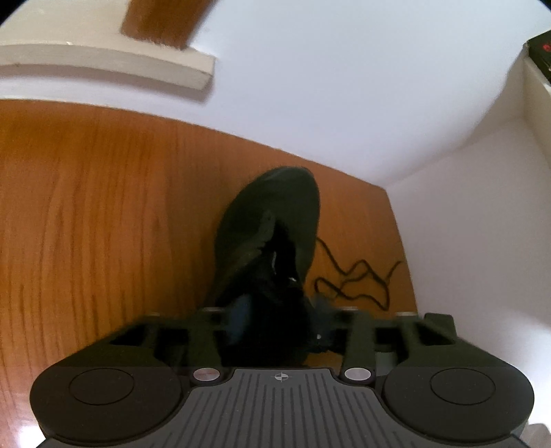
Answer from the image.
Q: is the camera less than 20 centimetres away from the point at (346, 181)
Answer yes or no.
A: No.
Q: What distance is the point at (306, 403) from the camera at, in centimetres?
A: That's 4.7 centimetres.
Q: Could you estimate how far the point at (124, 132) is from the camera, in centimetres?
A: Around 24.3 centimetres.
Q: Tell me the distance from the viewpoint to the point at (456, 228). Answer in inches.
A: Roughly 20.1 inches.
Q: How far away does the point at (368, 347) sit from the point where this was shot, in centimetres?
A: Close to 6.8 centimetres.
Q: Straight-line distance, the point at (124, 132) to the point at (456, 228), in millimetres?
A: Somewhere around 663 millimetres.
